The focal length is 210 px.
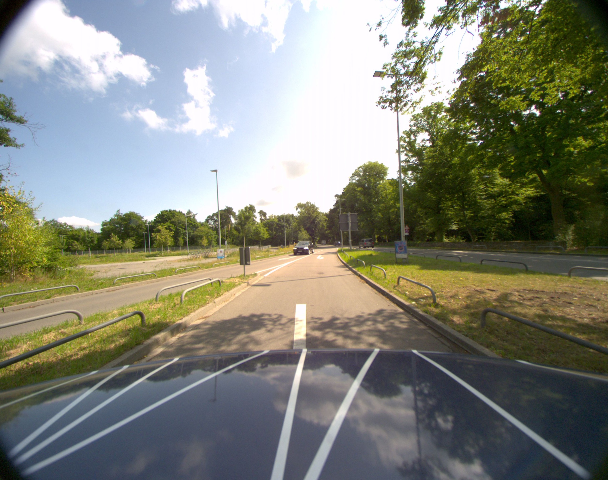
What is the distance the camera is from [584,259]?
461 inches

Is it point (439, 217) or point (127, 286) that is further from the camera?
point (439, 217)

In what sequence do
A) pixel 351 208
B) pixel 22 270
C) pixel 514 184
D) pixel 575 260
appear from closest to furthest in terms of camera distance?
pixel 22 270
pixel 575 260
pixel 514 184
pixel 351 208

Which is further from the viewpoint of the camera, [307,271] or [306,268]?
[306,268]

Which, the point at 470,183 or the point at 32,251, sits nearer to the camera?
the point at 32,251

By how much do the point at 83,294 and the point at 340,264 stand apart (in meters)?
13.0

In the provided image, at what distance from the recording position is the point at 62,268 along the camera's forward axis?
12.2 metres

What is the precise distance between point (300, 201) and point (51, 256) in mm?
70377

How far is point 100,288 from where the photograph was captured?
899 centimetres

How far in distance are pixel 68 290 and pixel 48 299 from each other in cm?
52

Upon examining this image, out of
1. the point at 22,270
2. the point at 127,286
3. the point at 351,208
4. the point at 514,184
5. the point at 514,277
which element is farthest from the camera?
the point at 351,208

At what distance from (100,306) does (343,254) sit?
58.6ft

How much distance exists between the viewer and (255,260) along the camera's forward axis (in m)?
19.6

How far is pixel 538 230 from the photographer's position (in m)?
30.4

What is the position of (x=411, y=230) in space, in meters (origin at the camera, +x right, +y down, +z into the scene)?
(21.81, -2.55, 43.91)

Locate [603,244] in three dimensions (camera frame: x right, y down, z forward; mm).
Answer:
(20669, 166, 14774)

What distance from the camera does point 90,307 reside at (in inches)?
254

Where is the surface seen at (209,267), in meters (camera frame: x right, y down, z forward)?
(-6.91, 1.78, 15.38)

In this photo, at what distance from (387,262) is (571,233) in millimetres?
15552

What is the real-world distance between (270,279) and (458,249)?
2257 cm

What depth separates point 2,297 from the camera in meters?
7.97

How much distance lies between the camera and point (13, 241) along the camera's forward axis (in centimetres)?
1046

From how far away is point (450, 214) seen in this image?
1103 inches
